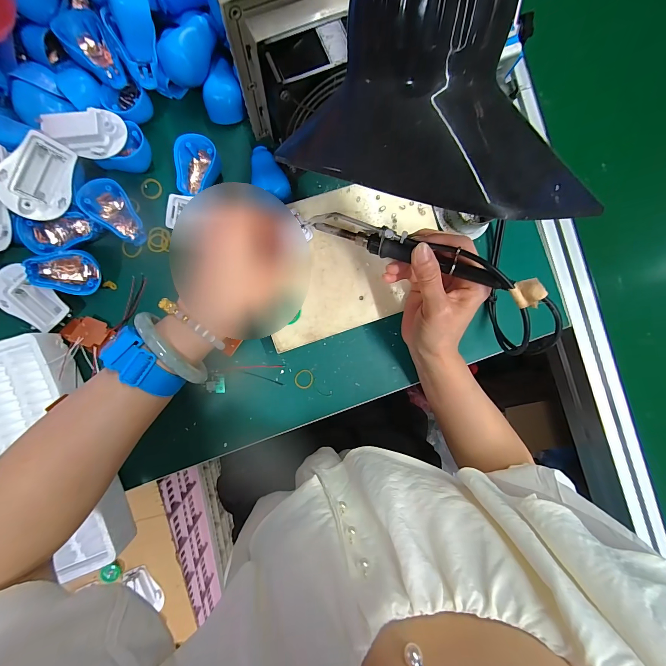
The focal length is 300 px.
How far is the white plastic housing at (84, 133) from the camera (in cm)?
31.3
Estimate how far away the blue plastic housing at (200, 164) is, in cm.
34.1
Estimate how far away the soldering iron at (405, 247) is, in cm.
26.6
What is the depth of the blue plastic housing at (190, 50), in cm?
31.9
